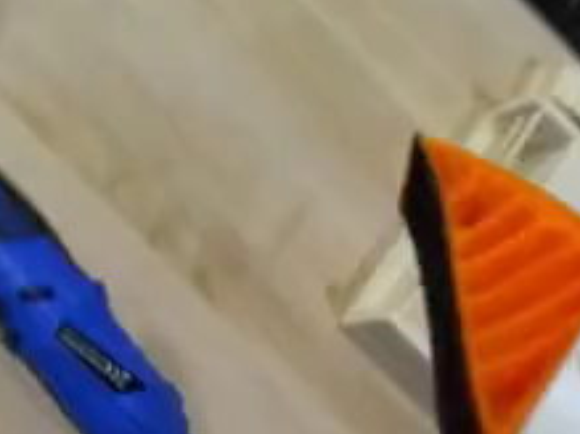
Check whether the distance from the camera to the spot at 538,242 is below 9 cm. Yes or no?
No
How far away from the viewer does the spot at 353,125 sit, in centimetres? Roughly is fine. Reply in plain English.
The z-distance from the camera to the spot at 353,125 is 61 cm.
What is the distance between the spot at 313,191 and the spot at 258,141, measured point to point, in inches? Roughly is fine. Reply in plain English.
The Euclidean distance from the spot at 313,191 to the spot at 258,141 measures 2 in.
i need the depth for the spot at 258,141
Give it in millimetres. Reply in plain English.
Along the camera's viewing axis, the spot at 258,141 is 574 mm out.
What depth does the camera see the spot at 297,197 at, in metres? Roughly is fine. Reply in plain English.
The distance from the camera to the spot at 297,197 is 0.58 m.
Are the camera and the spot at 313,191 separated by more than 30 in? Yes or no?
No
